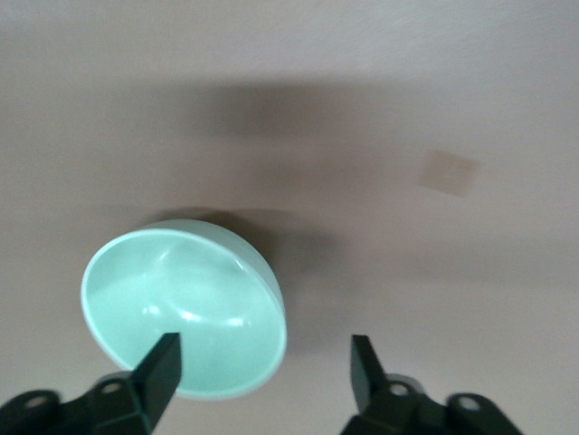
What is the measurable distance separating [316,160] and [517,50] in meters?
0.125

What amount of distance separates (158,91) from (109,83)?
33 millimetres

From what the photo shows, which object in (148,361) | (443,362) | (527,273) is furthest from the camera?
(443,362)

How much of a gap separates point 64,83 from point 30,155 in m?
0.064

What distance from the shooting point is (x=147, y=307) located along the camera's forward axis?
274mm

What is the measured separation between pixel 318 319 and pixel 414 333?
7.7 cm

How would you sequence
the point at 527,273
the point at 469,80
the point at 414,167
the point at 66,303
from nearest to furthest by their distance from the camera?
1. the point at 469,80
2. the point at 414,167
3. the point at 527,273
4. the point at 66,303

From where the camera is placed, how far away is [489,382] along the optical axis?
0.290 meters

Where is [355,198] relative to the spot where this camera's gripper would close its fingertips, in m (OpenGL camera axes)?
(0.053, 0.073, -0.071)

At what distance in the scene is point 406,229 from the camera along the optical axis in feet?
0.787

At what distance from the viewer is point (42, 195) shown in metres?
0.265

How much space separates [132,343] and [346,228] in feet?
0.595

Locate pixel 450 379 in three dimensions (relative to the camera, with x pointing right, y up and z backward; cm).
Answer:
(13.4, -13.5, -29.4)

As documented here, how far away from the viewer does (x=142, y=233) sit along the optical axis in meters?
0.213

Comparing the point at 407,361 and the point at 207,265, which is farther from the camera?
the point at 407,361

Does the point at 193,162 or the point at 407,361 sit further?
the point at 407,361

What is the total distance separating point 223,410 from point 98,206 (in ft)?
0.761

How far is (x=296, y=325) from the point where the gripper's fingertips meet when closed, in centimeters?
12.9

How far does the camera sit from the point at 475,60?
191 mm

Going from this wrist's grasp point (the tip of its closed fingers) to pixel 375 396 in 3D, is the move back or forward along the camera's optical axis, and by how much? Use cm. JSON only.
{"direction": "back", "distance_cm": 5.7}

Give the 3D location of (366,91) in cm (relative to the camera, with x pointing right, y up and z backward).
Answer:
(4.4, 7.5, -20.5)

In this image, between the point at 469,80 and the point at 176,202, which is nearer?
the point at 469,80

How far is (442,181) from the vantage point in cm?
22.2

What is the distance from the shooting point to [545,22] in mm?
180

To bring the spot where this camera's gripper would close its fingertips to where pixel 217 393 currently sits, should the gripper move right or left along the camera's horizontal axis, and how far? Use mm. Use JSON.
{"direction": "left", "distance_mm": 43}

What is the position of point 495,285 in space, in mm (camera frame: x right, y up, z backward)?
(146, -47, -250)

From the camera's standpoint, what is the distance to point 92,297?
238 mm
